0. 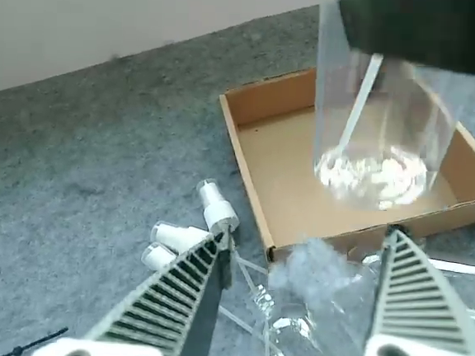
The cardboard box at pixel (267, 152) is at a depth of 31.3 cm.
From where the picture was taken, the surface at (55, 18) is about 38.9 cm away.
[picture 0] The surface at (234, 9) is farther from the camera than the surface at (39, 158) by 7.7 cm.
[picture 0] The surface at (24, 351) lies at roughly 24.2 cm from the camera.
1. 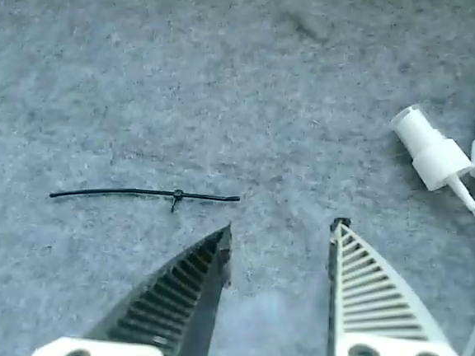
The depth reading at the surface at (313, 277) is 18.2 cm.
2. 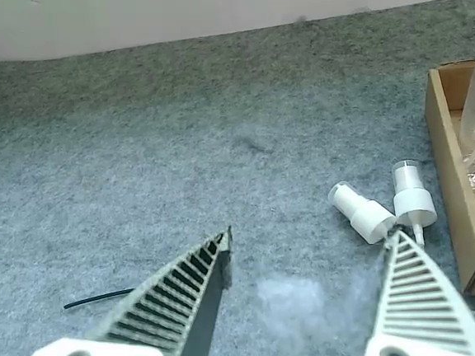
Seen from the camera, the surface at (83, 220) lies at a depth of 30.2 cm.
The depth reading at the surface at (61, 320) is 25.0 cm.
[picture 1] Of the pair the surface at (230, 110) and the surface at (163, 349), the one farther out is the surface at (230, 110).
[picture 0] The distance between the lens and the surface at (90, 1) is 38.5 cm.
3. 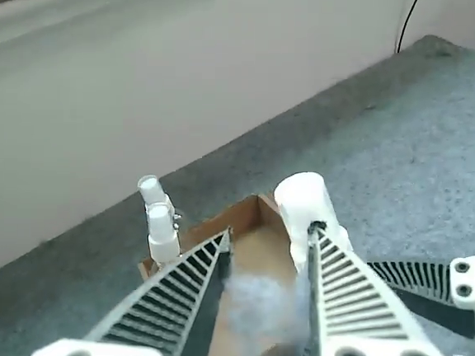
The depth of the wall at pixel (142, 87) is 46.5 cm.
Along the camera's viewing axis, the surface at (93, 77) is 42.9 cm out.
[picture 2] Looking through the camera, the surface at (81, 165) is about 34.4 cm away.
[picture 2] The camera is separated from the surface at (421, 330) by 8.1 cm.
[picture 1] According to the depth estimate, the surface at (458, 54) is 21.7 cm from the camera.
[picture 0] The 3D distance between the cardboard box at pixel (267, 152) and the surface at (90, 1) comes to 24.7 cm.
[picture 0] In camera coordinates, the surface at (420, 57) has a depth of 6.8 cm.
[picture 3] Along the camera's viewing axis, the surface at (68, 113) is 43.4 cm out.
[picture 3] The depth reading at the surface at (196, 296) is 10.3 cm.
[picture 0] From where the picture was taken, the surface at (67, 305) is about 25.8 cm away.
